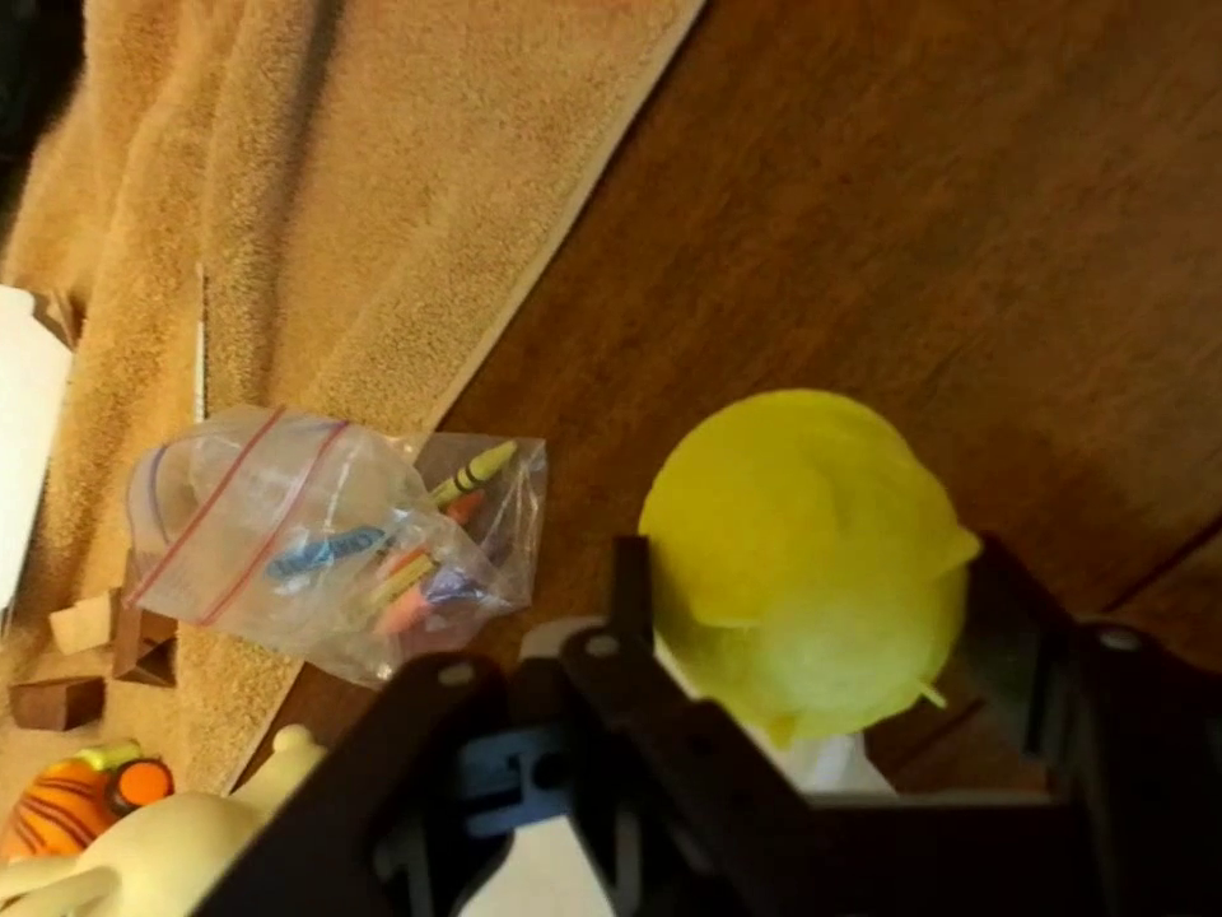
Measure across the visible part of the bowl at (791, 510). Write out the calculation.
True size ≈ 5.7 cm
Edges: (785, 391), (842, 734)
Apparent size = √((842 - 785)² + (734 - 391)²) = 348 px
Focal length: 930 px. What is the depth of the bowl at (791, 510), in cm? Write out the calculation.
Distance = focal length · true size / apparent size = 930 · 5.7 / 348 = 15.2 cm
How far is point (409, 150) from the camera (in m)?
0.33
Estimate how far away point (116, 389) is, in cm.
43.2
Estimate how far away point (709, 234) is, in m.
0.26
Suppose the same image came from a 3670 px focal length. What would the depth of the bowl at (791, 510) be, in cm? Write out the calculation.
Distance = focal length · true size / apparent size = 3670 · 5.7 / 348 = 60.1 cm
